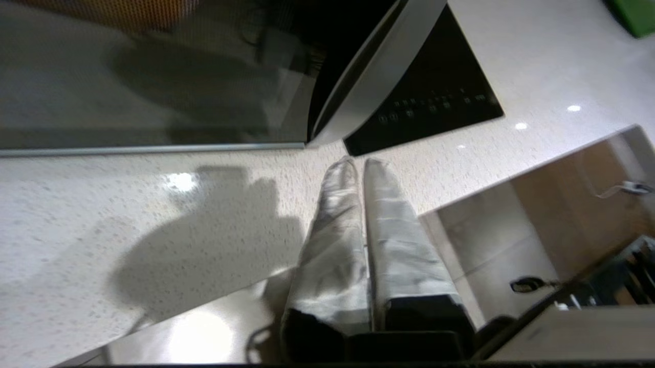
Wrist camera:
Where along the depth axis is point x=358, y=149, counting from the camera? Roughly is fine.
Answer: 0.44 metres
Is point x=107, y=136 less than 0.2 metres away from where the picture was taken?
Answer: No
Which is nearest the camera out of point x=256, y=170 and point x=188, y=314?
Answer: Point x=188, y=314
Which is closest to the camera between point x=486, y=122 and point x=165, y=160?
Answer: Point x=165, y=160
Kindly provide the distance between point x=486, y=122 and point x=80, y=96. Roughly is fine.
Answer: 0.55 metres
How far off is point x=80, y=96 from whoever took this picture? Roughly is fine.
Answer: 0.34 metres
